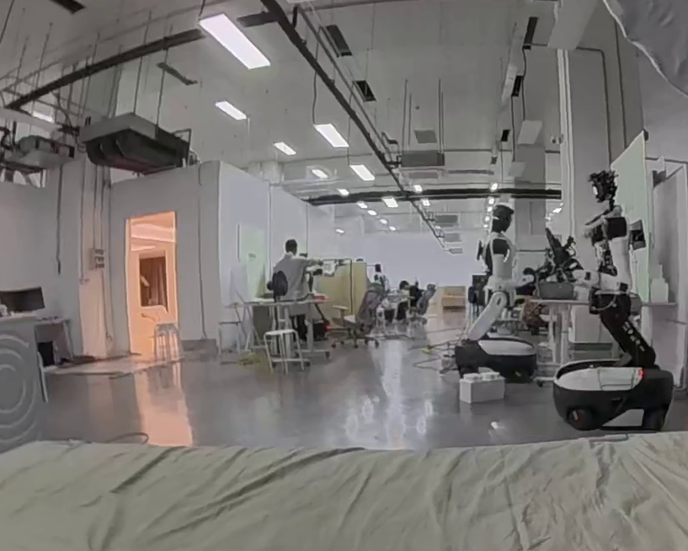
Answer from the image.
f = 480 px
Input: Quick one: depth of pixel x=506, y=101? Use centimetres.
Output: ~709.0 cm
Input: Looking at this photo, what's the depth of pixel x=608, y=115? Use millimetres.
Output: ~5403 mm
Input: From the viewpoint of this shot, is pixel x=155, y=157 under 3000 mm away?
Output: no
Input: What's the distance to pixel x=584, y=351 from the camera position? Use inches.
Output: ~169.4 in
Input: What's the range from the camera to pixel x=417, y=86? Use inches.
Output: ~295.0 in
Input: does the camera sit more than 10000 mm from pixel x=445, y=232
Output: no
